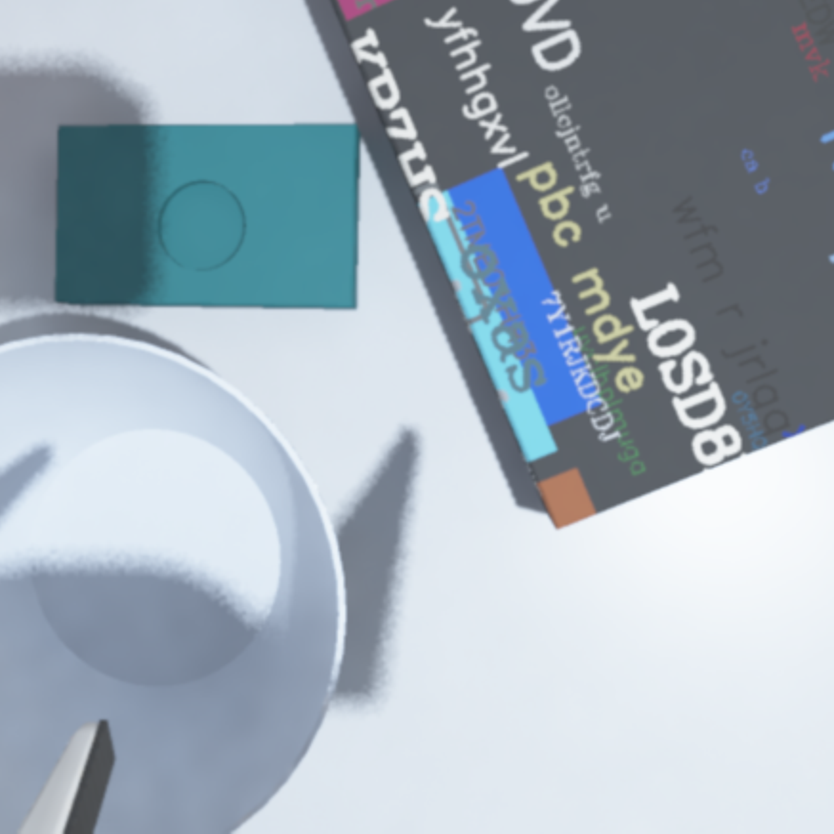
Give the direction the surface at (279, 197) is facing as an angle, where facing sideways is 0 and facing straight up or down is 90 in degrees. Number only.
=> 90
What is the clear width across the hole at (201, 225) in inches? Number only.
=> 1
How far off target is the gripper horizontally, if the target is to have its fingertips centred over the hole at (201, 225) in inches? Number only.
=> 4
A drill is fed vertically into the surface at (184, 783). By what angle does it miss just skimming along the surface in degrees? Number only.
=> 23
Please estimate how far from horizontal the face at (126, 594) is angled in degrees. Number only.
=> 0
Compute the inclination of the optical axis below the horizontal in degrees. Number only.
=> 86
